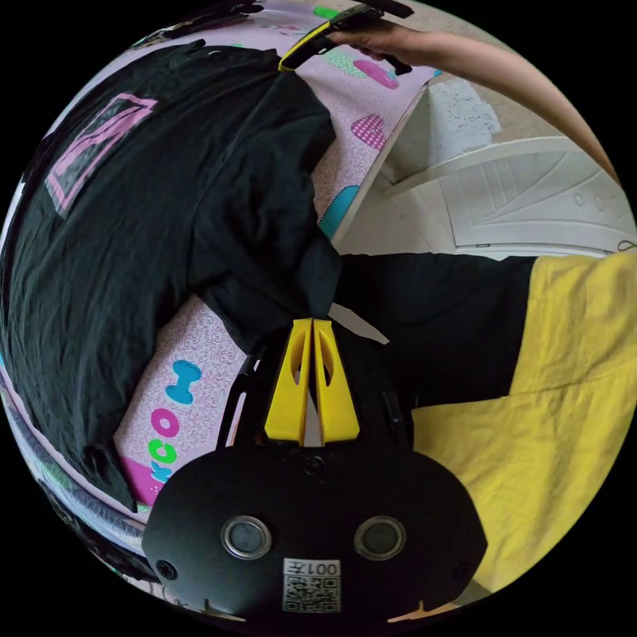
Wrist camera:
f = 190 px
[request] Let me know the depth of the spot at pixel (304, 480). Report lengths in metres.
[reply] 0.042
